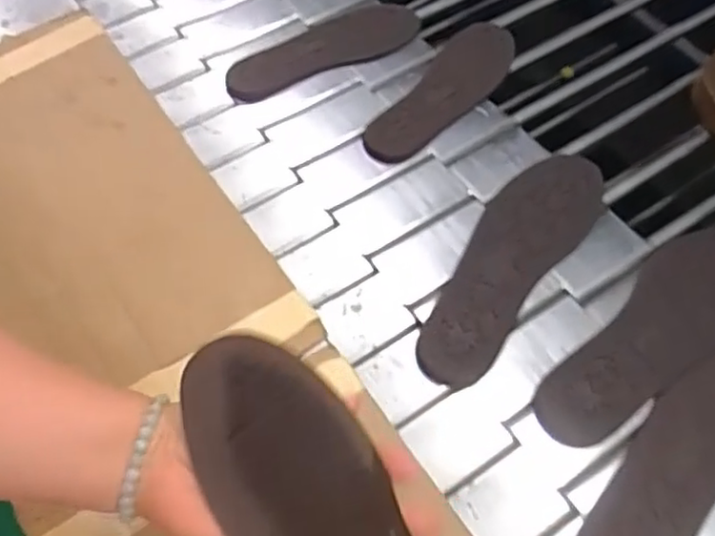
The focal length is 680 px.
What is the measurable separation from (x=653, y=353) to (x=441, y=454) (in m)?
0.20

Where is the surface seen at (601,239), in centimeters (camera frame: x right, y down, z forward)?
(22.6, -2.6, 62.8)

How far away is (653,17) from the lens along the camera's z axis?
0.79 metres

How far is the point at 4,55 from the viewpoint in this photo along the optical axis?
689 millimetres

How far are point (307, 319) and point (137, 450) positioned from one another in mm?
206

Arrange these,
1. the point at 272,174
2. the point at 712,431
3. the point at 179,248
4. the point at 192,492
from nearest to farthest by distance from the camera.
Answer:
1. the point at 192,492
2. the point at 712,431
3. the point at 179,248
4. the point at 272,174

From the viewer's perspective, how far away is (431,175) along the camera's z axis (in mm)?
667

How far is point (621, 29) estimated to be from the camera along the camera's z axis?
2.588 ft

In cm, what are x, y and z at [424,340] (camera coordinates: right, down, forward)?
(5.7, 6.2, 57.6)

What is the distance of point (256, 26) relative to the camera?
80.1 cm

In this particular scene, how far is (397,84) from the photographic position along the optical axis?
73.4 cm

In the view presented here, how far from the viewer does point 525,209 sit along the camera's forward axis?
0.64 meters

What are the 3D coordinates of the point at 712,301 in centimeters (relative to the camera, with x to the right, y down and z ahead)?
(30.7, 2.9, 58.4)

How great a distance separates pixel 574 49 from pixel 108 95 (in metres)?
0.52

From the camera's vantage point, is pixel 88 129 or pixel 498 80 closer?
pixel 88 129

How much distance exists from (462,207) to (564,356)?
0.17 m

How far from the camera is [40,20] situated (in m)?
0.73

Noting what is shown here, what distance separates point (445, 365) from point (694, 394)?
0.20m

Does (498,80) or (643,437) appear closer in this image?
(643,437)

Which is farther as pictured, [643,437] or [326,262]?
[326,262]

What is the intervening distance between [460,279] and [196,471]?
0.32 metres

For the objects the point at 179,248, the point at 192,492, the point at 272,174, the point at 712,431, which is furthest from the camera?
the point at 272,174

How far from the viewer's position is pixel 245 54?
2.513 feet
